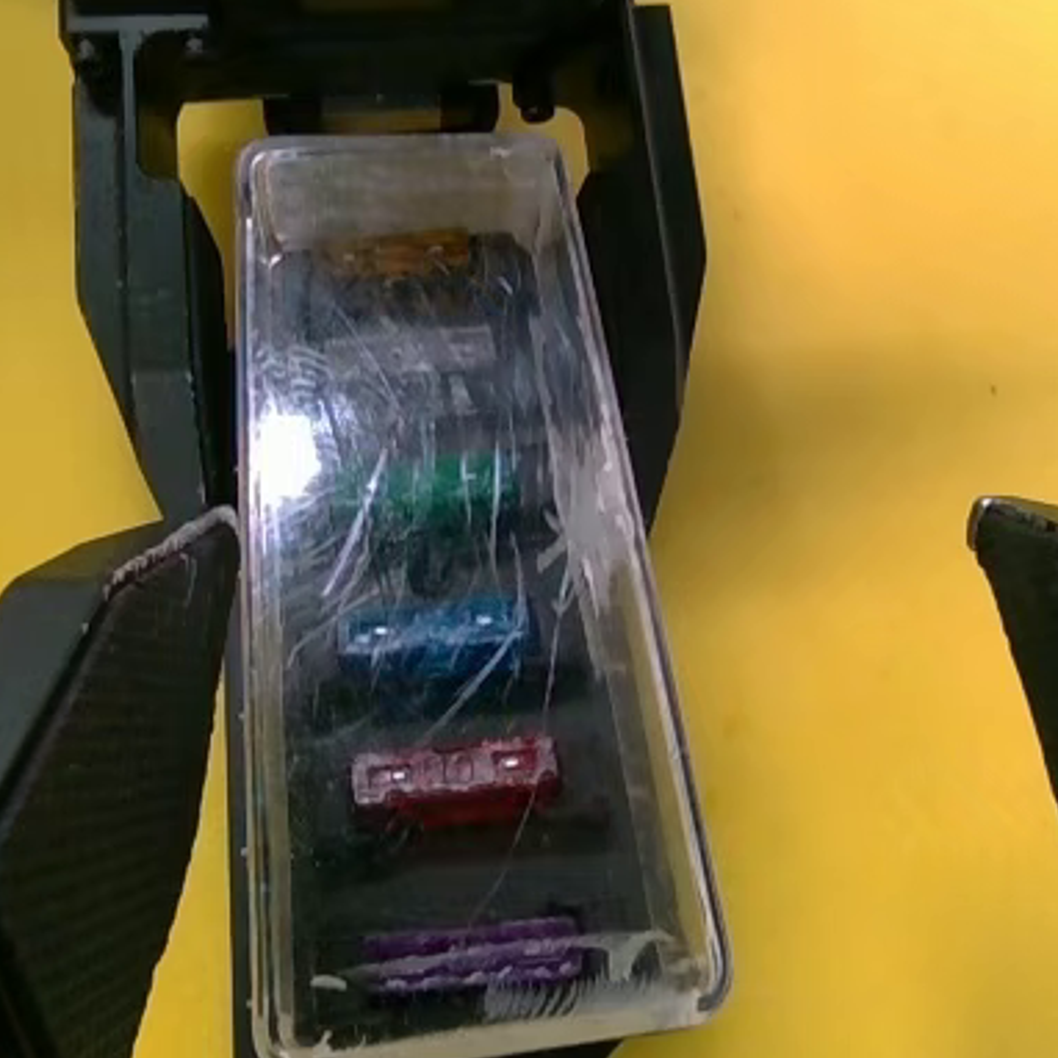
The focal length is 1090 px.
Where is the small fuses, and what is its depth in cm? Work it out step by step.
Pixel: (447, 771)
Edge pixels: (356, 795), (557, 772)
Span in pixels = sqrt((557 - 356)^2 + (795 - 772)^2) = 202 px
True span ≈ 2.0 cm
Depth = focal length * true span / span in pixels = 1090 * 2.0 / 202 = 10.8 cm
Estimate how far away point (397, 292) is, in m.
0.132
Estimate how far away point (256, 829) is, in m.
0.104
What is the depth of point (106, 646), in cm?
7.0
